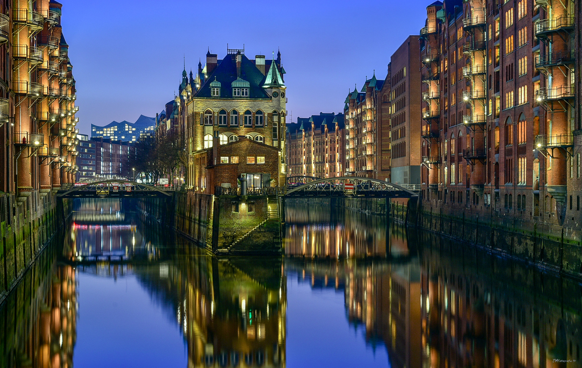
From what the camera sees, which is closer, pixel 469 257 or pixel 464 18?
pixel 469 257

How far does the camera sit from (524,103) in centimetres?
5391

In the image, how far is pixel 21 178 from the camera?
47562 millimetres

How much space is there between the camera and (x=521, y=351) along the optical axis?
2895 centimetres

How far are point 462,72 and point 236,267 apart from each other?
34856mm

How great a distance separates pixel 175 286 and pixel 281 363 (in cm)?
1756

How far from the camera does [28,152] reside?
49219 mm

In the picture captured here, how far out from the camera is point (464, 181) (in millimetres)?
69125

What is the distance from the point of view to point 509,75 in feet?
189

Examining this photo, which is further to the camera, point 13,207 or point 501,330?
point 13,207

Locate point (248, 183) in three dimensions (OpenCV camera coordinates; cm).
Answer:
(-383, -2, 6119)

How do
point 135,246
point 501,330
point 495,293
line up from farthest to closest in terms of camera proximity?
point 135,246, point 495,293, point 501,330

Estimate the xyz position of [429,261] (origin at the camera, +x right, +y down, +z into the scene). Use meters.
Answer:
(11.26, 6.28, 55.78)

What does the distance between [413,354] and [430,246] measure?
37581 millimetres

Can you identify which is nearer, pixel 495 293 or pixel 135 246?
pixel 495 293

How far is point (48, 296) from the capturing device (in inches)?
1599

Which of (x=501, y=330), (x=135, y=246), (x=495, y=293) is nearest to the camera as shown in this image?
(x=501, y=330)

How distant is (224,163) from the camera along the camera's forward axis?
2398 inches

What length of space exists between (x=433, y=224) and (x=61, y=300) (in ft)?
159

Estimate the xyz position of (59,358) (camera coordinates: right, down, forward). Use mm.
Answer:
(-9671, 7274, 28594)

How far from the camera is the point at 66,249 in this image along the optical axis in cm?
6431

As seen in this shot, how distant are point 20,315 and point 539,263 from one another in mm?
33098

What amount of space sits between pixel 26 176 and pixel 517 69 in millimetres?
38431
